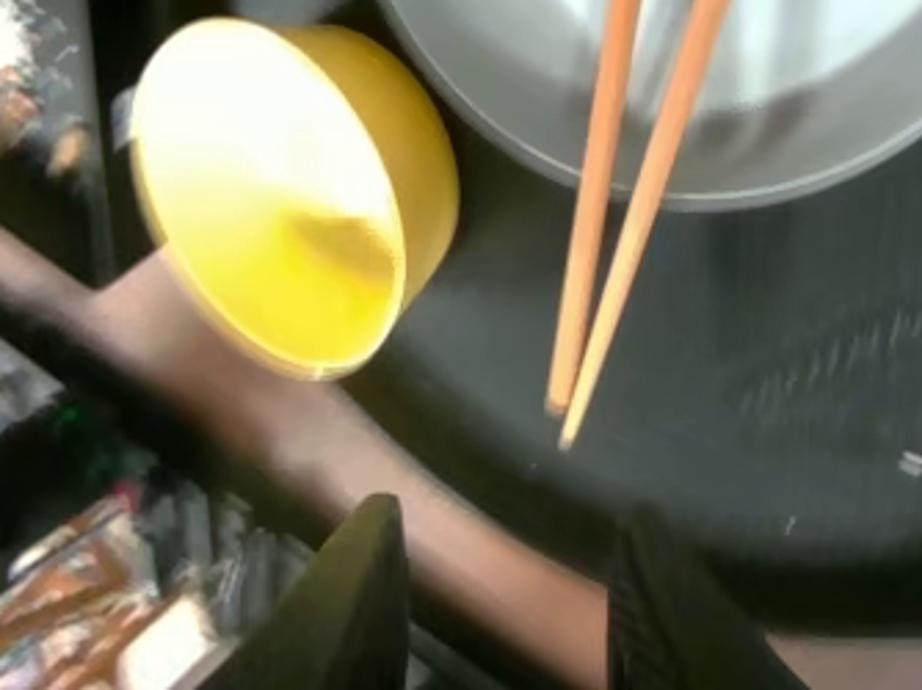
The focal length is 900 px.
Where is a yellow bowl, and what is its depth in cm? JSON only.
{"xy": [293, 164], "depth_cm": 34.1}
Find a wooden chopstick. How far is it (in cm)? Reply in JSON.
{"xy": [614, 296], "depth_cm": 24.6}
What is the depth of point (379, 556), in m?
0.08
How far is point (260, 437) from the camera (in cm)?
44.8
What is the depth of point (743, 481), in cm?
28.3
